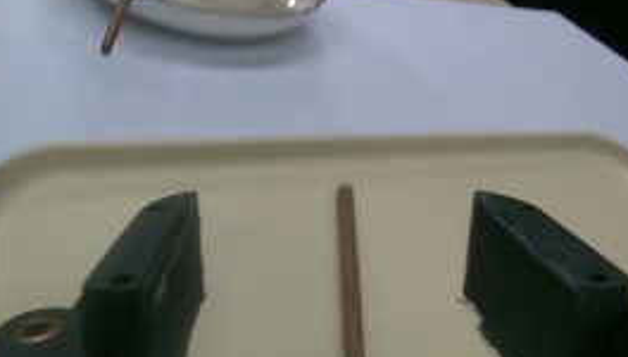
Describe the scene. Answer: A thin brown wooden stick lies on a beige tray between two dark gripper fingers. Behind the tray is a pale surface with part of a shiny metal bowl and another brown stick at the upper left. A black shape shows in the upper right corner.
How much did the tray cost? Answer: The photo gives no way to tell what the tray cost.
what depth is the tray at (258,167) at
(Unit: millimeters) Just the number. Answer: 237
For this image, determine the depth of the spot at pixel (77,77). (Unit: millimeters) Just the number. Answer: 260
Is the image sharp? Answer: No, it's somewhat blurry.
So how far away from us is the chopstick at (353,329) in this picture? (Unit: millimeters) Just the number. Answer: 185
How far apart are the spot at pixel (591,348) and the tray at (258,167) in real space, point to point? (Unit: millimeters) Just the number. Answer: 179
